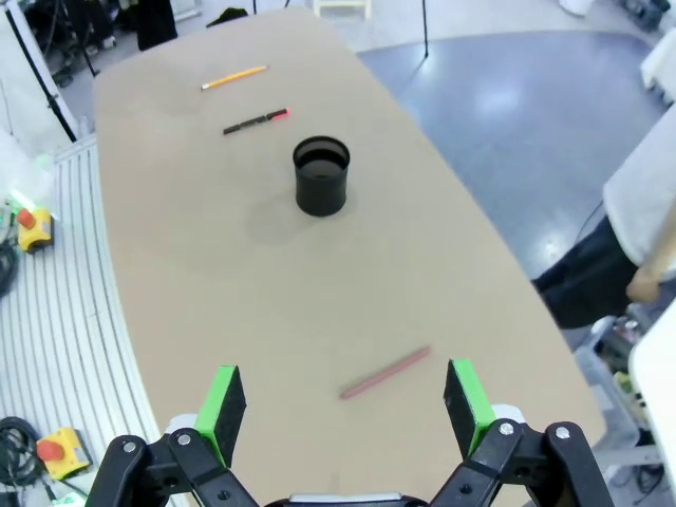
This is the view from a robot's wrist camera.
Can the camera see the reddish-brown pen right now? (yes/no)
yes

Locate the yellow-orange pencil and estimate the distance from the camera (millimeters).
(x=233, y=77), 736 mm

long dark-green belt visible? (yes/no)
no

